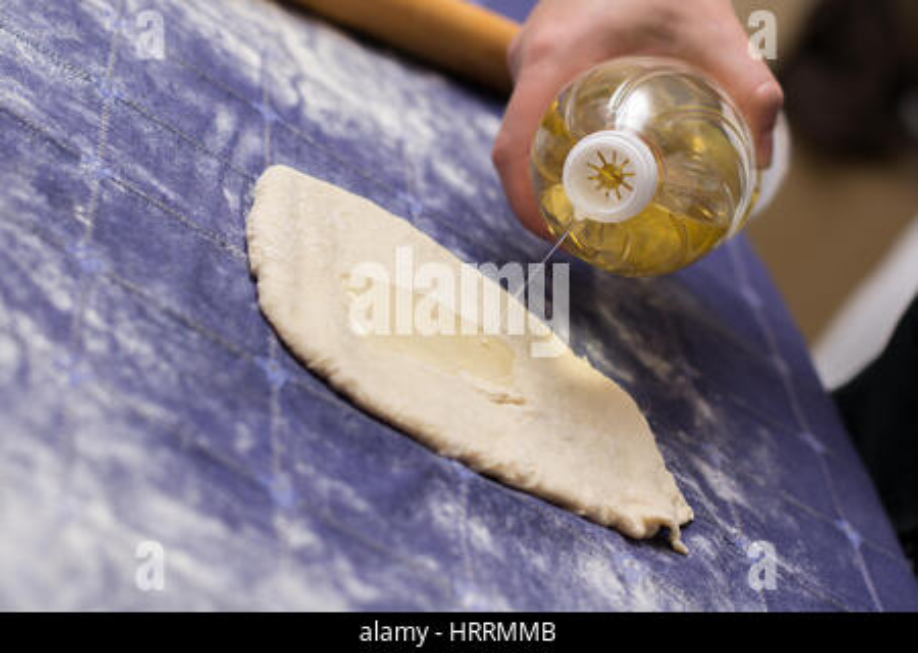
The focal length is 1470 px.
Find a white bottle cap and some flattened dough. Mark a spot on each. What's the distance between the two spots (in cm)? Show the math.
White bottle cap: at (608, 176), depth: about 50.7 cm
Flattened dough: at (451, 374), depth: about 51.5 cm
Offset across the image: about 8.7 cm
Depth offset = 51.5 - 50.7 = 0.8 cm
Straight-line distance = sqrt(offset across the image^2 + depth offset^2) = sqrt(8.7^2 + 0.8^2) = 8.7 cm
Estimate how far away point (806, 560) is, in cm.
55.5
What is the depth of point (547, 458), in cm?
50.6
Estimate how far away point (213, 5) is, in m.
0.634
